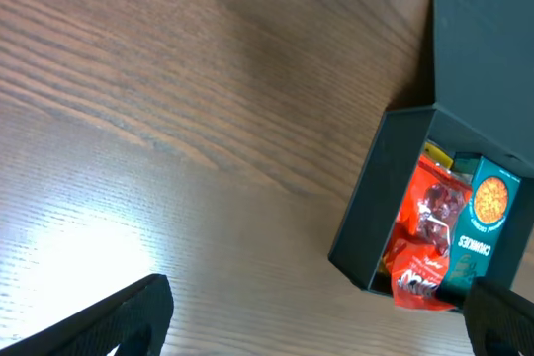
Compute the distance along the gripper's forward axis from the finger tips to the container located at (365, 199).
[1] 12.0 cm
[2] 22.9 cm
[2] 22.9 cm
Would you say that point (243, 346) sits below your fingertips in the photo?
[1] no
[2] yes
[2] yes
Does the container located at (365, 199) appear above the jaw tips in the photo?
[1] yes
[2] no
[1] yes
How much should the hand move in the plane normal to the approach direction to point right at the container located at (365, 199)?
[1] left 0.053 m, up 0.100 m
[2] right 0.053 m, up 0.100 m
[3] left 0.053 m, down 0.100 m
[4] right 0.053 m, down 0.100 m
[4] right 0.053 m, down 0.100 m
